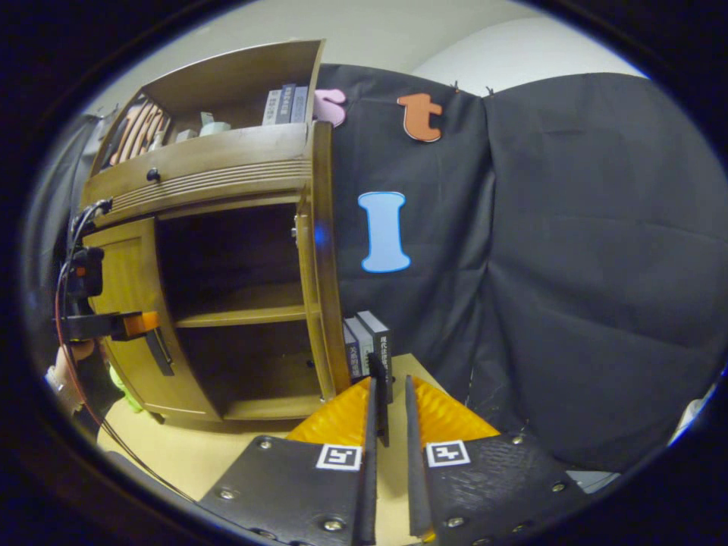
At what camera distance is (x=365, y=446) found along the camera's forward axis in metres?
0.068

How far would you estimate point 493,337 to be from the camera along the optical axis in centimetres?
95.4

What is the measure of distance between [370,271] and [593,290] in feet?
2.474

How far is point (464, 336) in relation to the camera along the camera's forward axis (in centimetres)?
99.0

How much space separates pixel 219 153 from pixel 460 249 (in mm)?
873

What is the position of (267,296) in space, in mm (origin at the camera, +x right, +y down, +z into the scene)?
(-223, 61, 525)

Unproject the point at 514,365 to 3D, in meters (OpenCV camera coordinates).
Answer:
(0.625, 0.444, 0.807)

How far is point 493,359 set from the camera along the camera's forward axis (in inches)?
37.30

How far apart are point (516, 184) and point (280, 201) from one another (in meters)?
0.880

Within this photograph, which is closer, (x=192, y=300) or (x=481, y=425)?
(x=481, y=425)

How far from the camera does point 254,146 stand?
0.314 m

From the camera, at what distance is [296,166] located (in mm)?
338

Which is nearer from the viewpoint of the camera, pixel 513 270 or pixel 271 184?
pixel 271 184

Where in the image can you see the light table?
(202, 447)

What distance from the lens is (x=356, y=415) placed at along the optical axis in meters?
0.096

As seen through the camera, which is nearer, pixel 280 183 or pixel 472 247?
pixel 280 183

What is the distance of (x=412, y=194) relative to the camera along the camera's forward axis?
2.693ft

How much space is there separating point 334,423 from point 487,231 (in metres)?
1.009
